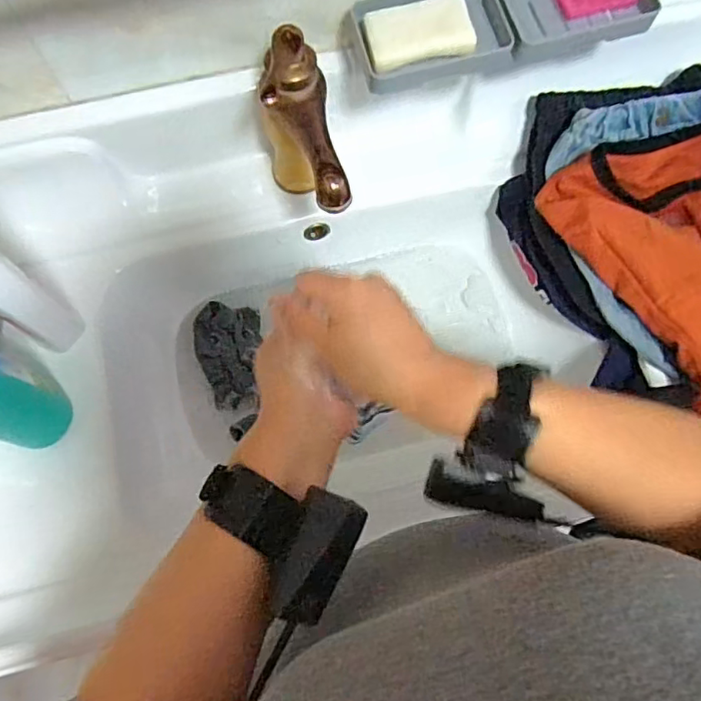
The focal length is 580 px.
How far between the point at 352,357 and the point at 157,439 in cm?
28.9

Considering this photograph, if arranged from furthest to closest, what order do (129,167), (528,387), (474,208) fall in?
(474,208) > (129,167) > (528,387)

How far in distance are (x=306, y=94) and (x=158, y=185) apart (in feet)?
0.676

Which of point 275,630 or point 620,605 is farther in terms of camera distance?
point 275,630

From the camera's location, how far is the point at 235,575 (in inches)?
12.33

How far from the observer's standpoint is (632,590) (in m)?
0.226

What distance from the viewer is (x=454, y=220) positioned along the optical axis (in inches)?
28.37

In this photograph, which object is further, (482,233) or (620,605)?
(482,233)

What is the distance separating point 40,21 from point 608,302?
1.828ft

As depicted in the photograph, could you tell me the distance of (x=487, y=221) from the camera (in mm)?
711

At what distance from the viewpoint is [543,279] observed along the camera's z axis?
0.613 metres

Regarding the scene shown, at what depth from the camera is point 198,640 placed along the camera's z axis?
289 millimetres

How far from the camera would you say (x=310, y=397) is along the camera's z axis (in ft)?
1.206

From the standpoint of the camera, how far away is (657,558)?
0.245 m

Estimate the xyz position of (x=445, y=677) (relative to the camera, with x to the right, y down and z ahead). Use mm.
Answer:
(34, 117, 210)

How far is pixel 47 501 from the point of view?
2.010ft

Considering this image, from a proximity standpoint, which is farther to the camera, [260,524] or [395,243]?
[395,243]

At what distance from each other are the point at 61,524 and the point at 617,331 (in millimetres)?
604

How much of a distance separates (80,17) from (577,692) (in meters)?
0.575

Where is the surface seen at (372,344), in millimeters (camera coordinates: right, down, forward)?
(13, -4, 360)

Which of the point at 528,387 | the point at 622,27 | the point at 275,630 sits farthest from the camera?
the point at 622,27

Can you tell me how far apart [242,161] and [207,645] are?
493 mm

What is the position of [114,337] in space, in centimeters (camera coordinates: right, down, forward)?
(-24.4, -1.4, 58.6)
